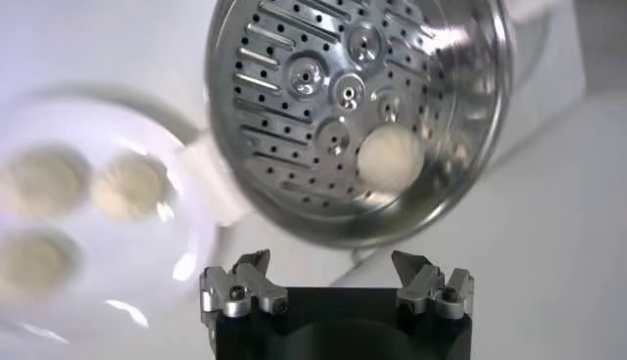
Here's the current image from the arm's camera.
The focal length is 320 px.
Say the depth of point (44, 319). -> Roughly 411 millimeters from the viewpoint.
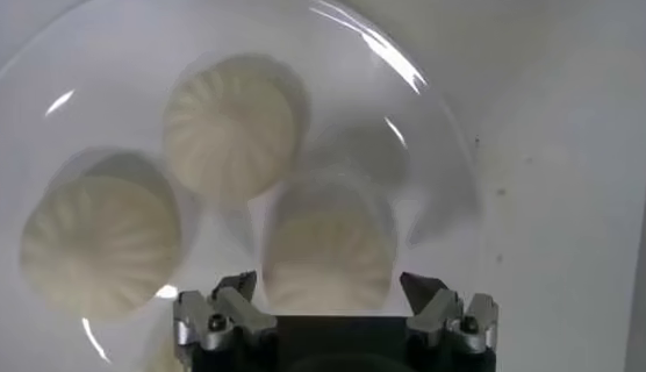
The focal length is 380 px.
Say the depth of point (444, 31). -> Roughly 271 millimeters from the viewpoint.
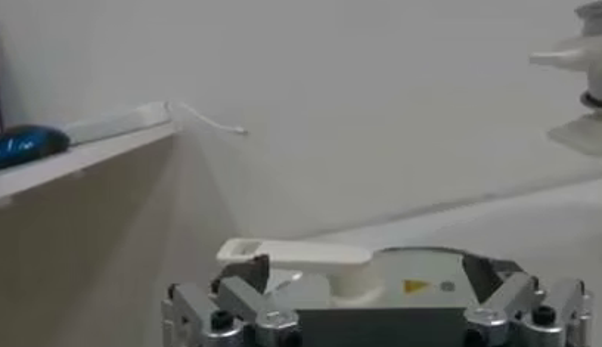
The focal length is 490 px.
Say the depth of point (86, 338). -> Roughly 808 millimeters from the viewpoint.
